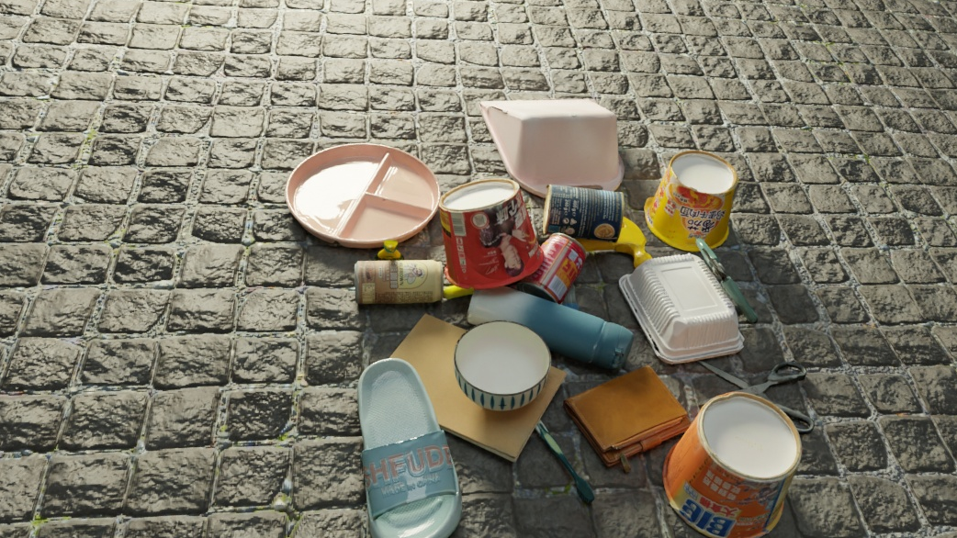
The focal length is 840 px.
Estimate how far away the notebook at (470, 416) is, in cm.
105.6
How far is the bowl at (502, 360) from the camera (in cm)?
102.1
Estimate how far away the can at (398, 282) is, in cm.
113.9
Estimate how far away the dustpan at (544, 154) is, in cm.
145.2
